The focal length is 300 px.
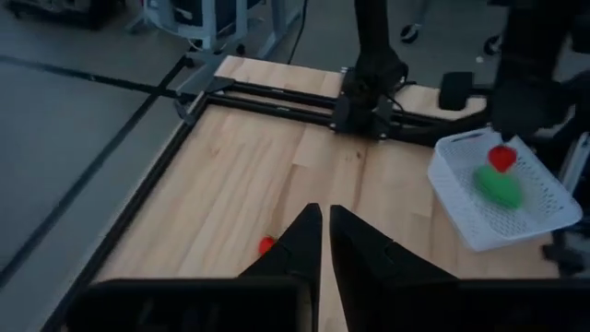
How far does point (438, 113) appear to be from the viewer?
26.72 inches

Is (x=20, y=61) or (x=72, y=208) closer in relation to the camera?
(x=72, y=208)

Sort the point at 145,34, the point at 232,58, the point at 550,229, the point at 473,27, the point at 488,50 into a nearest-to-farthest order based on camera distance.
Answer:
the point at 550,229
the point at 232,58
the point at 488,50
the point at 473,27
the point at 145,34

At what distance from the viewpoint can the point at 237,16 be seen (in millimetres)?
1503

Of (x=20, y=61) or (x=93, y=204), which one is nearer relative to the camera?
(x=93, y=204)

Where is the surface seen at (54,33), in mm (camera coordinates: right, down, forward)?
(-2184, -1219, 2662)

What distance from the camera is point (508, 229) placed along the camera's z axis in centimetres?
51.5

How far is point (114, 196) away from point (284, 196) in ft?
4.851

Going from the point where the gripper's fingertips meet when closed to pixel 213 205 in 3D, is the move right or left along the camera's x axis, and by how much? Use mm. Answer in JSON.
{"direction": "left", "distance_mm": 171}

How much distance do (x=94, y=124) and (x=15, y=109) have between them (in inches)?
26.31

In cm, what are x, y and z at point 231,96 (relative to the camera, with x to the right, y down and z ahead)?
(-16.1, -17.8, 73.4)

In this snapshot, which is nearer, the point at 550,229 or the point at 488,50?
the point at 550,229

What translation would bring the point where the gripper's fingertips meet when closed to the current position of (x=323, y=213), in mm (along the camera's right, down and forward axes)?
(38, 64, 446)

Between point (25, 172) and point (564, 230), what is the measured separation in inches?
96.78

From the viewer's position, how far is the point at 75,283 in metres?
0.485

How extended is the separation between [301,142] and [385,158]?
18.1 centimetres

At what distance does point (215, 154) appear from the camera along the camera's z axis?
64.6 cm

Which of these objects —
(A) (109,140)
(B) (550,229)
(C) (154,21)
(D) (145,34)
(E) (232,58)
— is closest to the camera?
(B) (550,229)

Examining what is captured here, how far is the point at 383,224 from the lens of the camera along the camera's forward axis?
539mm

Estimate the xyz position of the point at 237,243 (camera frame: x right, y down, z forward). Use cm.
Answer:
(-10.6, 13.1, 52.7)

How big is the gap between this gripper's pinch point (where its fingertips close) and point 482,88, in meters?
0.404

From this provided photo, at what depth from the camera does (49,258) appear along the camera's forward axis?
147.0 cm

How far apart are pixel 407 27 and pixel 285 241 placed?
2675 mm

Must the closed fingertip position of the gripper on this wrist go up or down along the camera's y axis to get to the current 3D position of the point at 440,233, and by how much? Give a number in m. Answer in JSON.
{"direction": "down", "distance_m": 0.096}

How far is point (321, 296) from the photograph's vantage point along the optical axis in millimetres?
471

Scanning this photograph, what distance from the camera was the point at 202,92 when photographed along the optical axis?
2.430ft

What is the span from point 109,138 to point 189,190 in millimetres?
1679
